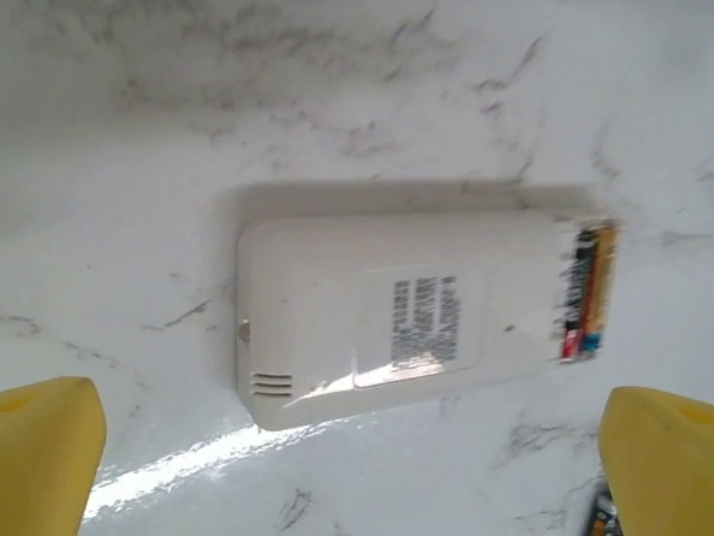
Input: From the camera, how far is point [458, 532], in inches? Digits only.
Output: 7.9
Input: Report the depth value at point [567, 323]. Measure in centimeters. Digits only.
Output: 18.0
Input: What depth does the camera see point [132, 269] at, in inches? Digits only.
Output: 5.1
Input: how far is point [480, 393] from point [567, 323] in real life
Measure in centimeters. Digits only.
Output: 3.8
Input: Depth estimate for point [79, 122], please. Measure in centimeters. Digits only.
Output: 11.8
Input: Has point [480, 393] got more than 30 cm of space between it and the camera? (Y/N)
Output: N
